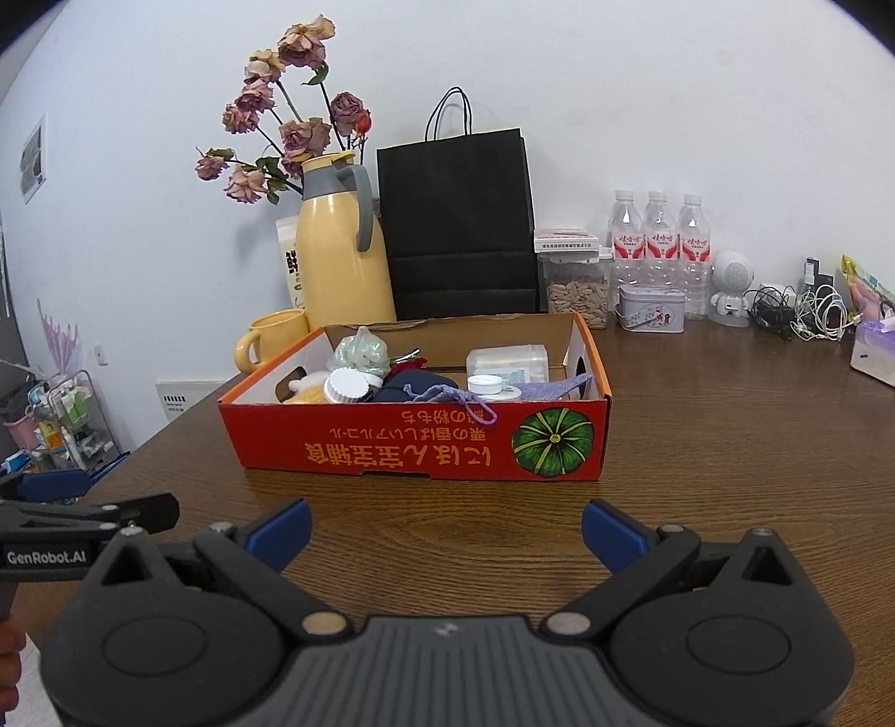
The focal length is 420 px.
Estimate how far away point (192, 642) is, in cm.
4.4
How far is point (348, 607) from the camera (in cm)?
22.1
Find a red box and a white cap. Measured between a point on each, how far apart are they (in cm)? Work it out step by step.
Red box: pixel (536, 440), depth ~ 29.0 cm
White cap: pixel (346, 385), depth ~ 36.6 cm
Difference across the image ~ 15.9 cm
Depth difference = 36.6 - 29.0 = 7.6 cm
Total distance = sqrt(difference across the image**2 + depth difference**2) = sqrt(15.9**2 + 7.6**2) = 17.6 cm
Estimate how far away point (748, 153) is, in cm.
51.0
